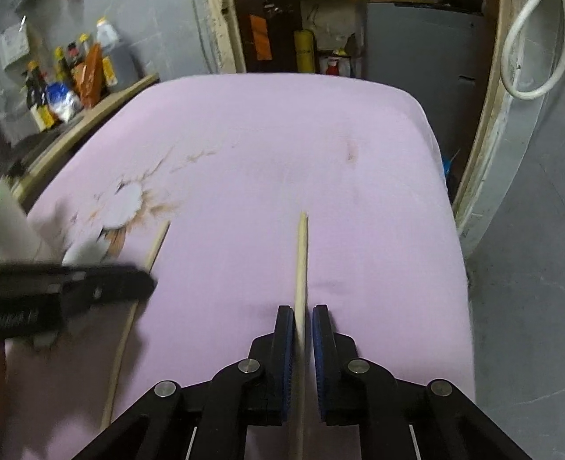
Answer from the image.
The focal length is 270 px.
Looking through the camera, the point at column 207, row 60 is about 24 in away.
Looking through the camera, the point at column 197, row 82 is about 15 in away.
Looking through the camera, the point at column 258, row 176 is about 8 in away.
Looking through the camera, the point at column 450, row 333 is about 4 in away.
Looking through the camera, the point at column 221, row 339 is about 5 in away.
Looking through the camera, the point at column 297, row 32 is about 48 in away.
